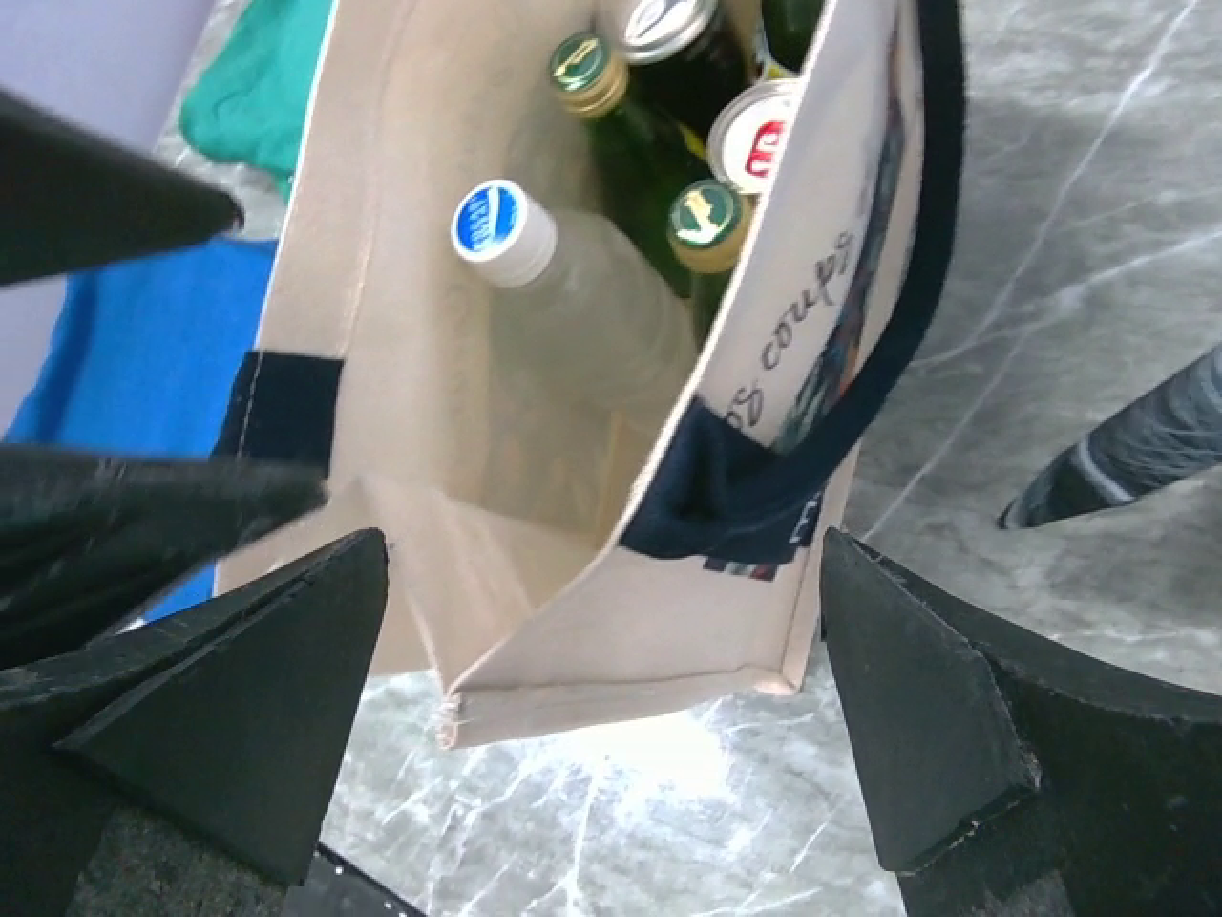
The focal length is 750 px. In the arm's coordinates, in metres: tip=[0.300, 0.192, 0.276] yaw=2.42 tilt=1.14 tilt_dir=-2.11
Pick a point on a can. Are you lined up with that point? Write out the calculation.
Can: pixel (749, 132)
Spot straight below the gripper: (628, 554)
Offset right in the picture ≈ 0.006 m
Offset up in the picture ≈ 0.181 m
Picture right, in the arm's axes = (cos(yaw), sin(yaw)) = (cos(2.42), sin(2.42)) = (-0.751, 0.661)
Picture up, in the arm's axes = (-sin(yaw), cos(yaw)) = (-0.661, -0.751)
Move = offset right × picture right + offset up × picture up = 0.006 × (-0.751, 0.661) + 0.181 × (-0.661, -0.751) = (-0.124, -0.132) m
Target = tip + move = (0.300, 0.192) + (-0.124, -0.132) = (0.176, 0.060) m
Length of the move = √((-0.124)² + (-0.132)²) = 0.181 m
Lined up (within 0.02 m)? 0.181 ≥ 0.02, so no
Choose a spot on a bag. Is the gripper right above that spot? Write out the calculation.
Bag: pixel (592, 574)
Spot straight below the gripper: (628, 554)
Offset right in the picture ≈ -0.013 m
Offset up in the picture ≈ -0.003 m
Picture right, in the arm's axes = (cos(yaw), sin(yaw)) = (cos(2.42), sin(2.42)) = (-0.751, 0.661)
Picture up, in the arm's axes = (-sin(yaw), cos(yaw)) = (-0.661, -0.751)
Move = offset right × picture right + offset up × picture up = -0.013 × (-0.751, 0.661) + (-0.003) × (-0.661, -0.751) = (0.012, -0.006) m
Target = tip + move = (0.300, 0.192) + (0.012, -0.006) = (0.312, 0.186) m
Length of the move = √(0.012² + (-0.006)²) = 0.013 m
Lined up (within 0.02 m)? 0.013 < 0.02, so yes
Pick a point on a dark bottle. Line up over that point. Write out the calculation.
Dark bottle: pixel (646, 163)
Spot straight below the gripper: (628, 554)
Offset right in the picture ≈ -0.039 m (measured in the arm's xy plane; from this camera angle, the point appears right of the landing spot)
Offset up in the picture ≈ 0.179 m
Picture right, in the arm's axes = (cos(yaw), sin(yaw)) = (cos(2.42), sin(2.42)) = (-0.751, 0.661)
Picture up, in the arm's axes = (-sin(yaw), cos(yaw)) = (-0.661, -0.751)
Move = offset right × picture right + offset up × picture up = -0.039 × (-0.751, 0.661) + 0.179 × (-0.661, -0.751) = (-0.089, -0.160) m
Target = tip + move = (0.300, 0.192) + (-0.089, -0.160) = (0.211, 0.032) m
Length of the move = √((-0.089)² + (-0.160)²) = 0.183 m
Already lined up (within 0.02 m)? 0.183 ≥ 0.02, so no
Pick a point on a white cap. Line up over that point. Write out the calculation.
White cap: pixel (503, 230)
Spot straight below the gripper: (628, 554)
Offset right in the picture ≈ -0.060 m
Offset up in the picture ≈ 0.111 m
Picture right, in the arm's axes = (cos(yaw), sin(yaw)) = (cos(2.42), sin(2.42)) = (-0.751, 0.661)
Picture up, in the arm's axes = (-sin(yaw), cos(yaw)) = (-0.661, -0.751)
Move = offset right × picture right + offset up × picture up = -0.060 × (-0.751, 0.661) + 0.111 × (-0.661, -0.751) = (-0.028, -0.123) m
Target = tip + move = (0.300, 0.192) + (-0.028, -0.123) = (0.272, 0.069) m
Length of the move = √((-0.028)² + (-0.123)²) = 0.126 m
Already lined up (within 0.02 m)? 0.126 ≥ 0.02, so no
